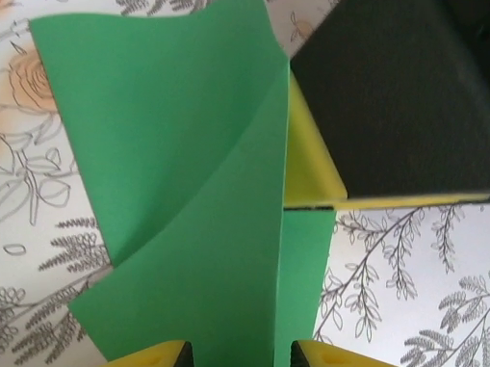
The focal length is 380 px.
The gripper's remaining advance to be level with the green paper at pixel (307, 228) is 6 cm.
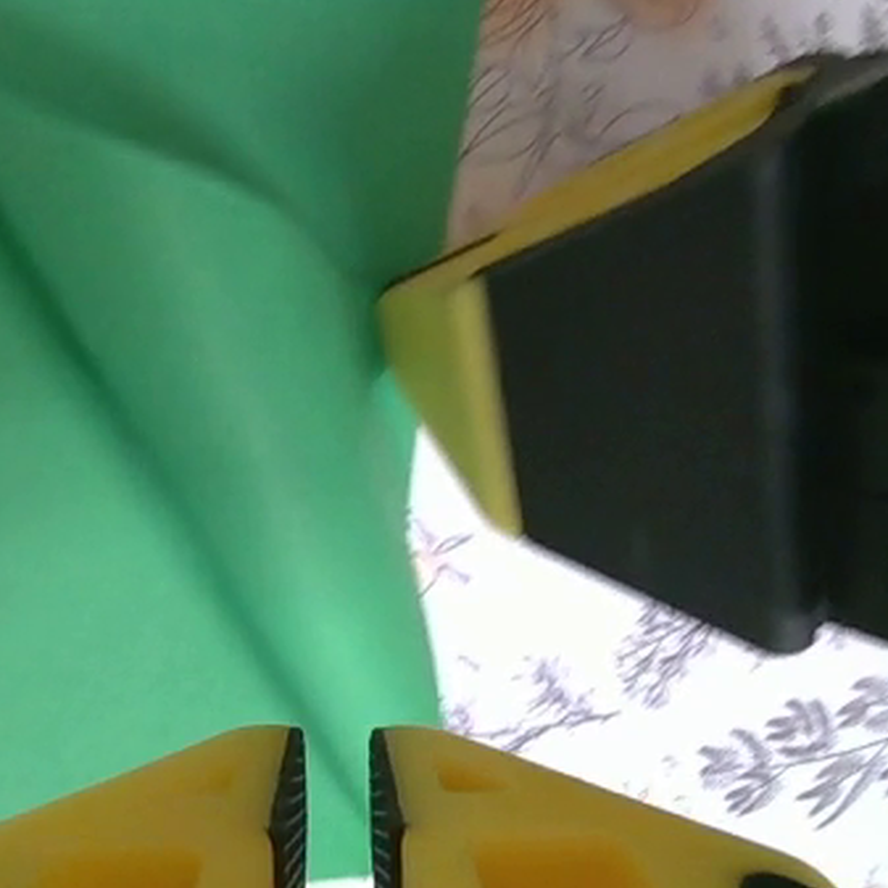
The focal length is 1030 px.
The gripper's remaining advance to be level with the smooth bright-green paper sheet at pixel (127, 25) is 7 cm.
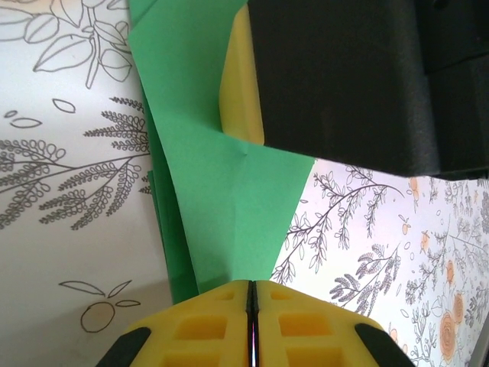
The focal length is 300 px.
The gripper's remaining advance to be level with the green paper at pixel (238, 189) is 3 cm.
